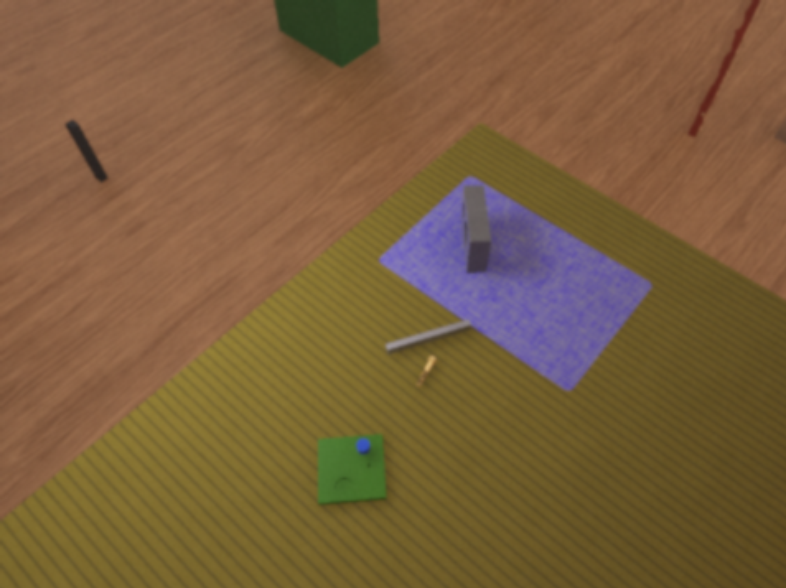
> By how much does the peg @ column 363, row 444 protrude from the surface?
1.5 cm.
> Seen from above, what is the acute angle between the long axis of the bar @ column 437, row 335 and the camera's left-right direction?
18°.
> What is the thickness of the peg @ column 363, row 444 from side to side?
1.8 cm.
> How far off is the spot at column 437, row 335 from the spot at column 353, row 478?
25.5 cm.
